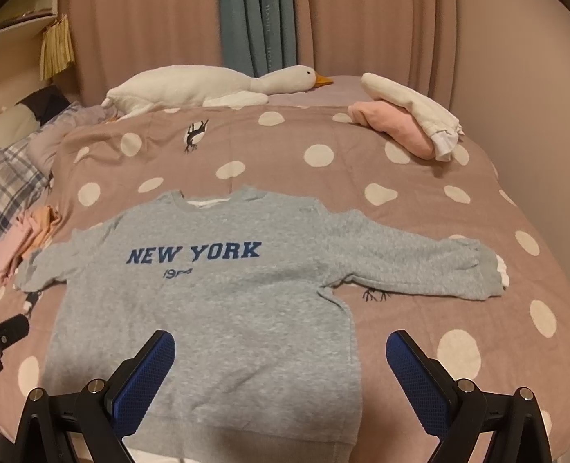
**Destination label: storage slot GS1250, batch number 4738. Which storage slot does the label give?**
The label gives storage slot GS1250.

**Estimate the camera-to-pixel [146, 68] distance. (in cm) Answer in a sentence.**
The estimated depth of pixel [146, 68] from the camera is 106.0 cm.

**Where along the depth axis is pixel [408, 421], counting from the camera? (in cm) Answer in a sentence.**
Seen from the camera, pixel [408, 421] lies at a depth of 16.2 cm.

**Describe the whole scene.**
A grey long-sleeved top with dark blue lettering is spread out on a bed with a brown, white-spotted cover. A white goose plush lies behind it, with folded or bundled cloths to either side and curtains at the back. Parts of black grippers with blue pads reach in from the bottom of the picture.

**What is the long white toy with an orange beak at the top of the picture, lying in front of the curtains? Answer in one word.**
Goose

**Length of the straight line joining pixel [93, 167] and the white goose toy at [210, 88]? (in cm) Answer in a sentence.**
distance from pixel [93, 167] to the white goose toy at [210, 88] is roughly 43.7 cm

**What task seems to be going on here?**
The robot seems to be getting ready to fold a piece of clothing laid out on a bed.

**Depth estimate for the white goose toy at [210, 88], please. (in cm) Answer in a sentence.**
The depth of the white goose toy at [210, 88] is 70.7 cm.

